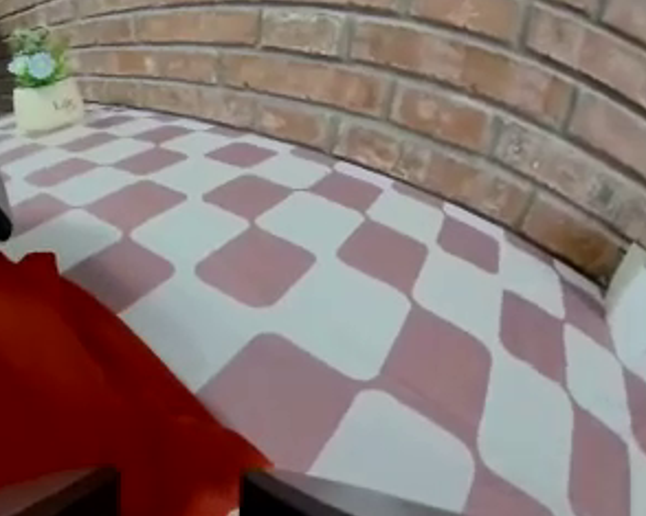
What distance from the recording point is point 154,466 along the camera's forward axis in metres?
0.091

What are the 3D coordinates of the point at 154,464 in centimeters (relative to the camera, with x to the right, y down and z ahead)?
(-5.3, 7.3, 9.2)

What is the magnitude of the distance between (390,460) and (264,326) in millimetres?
99

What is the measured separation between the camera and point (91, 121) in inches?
18.40

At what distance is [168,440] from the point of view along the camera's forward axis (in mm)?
98

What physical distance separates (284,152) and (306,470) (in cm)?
38.4

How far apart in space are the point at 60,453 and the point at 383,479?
141mm

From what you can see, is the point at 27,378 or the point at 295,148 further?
the point at 295,148

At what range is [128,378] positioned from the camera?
0.107m

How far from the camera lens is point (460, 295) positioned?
0.901 feet

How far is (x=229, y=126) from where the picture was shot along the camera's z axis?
1.623 feet

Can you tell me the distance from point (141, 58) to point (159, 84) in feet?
0.201

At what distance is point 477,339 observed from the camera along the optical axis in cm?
24.0

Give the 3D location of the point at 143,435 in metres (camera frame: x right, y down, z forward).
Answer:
(-0.059, 0.064, 0.095)

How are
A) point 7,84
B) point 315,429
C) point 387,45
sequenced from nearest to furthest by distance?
point 315,429
point 387,45
point 7,84

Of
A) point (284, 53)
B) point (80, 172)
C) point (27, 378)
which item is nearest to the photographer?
point (27, 378)

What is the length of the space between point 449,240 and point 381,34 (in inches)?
9.16

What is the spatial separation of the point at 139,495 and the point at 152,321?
0.109m

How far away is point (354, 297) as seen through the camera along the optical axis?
0.238 m

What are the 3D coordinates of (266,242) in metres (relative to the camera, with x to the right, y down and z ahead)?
(-0.043, -0.013, 0.265)

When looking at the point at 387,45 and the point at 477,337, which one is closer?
the point at 477,337

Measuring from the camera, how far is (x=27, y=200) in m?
0.244

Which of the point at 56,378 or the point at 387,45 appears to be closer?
the point at 56,378
